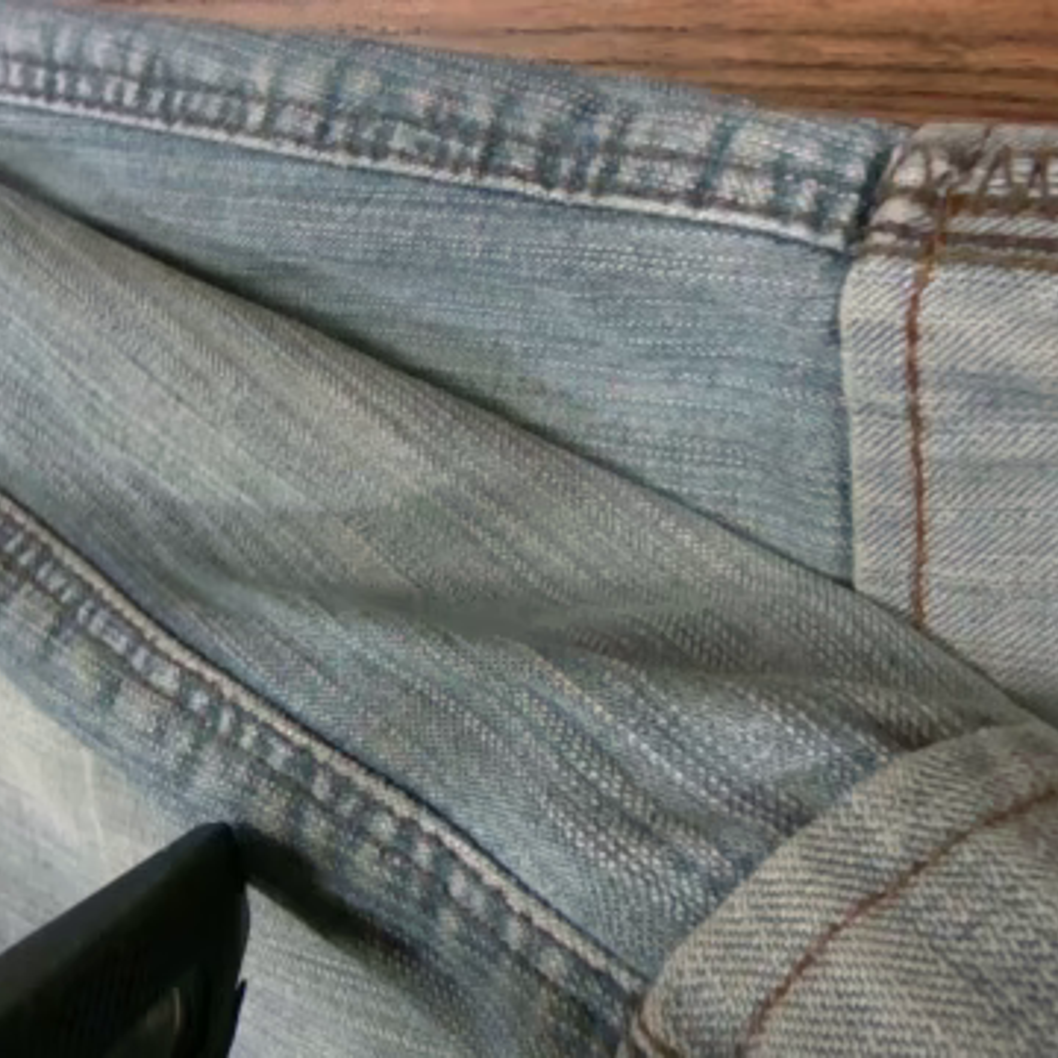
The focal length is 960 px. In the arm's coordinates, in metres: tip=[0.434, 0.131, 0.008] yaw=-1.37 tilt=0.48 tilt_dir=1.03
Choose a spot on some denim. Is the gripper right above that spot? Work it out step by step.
Denim: pixel (280, 368)
Where the gripper would land: (606, 875)
Error right in the picture ~ -0.044 m
Error up in the picture ~ 0.051 m
Picture right, in the arm's axes = (cos(yaw), sin(yaw)) = (cos(-1.37), sin(-1.37)) = (0.199, -0.980)
Picture up, in the arm's axes = (-sin(yaw), cos(yaw)) = (0.980, 0.199)
Move = error right * picture right + error up * picture up = -0.044 * (0.199, -0.980) + 0.051 * (0.980, 0.199) = (0.041, 0.053) m
New position = tip + move = (0.434, 0.131) + (0.041, 0.053) = (0.475, 0.184) m
Length of the move = sqrt(0.041**2 + 0.053**2) = 0.067 m
Lined up (within 0.02 m)? 0.067 >= 0.02, so no
